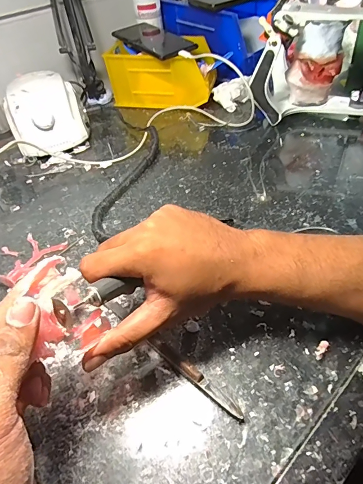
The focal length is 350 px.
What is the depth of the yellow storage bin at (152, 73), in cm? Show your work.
Opposite edges: (108, 77), (217, 70)
Physical size ≈ 19.0 cm
Size in pixels = sqrt((217 - 108)^2 + (77 - 70)^2) = 109 px
Depth = focal length * physical size / size in pixels = 350 * 19.0 / 109 = 61.0 cm
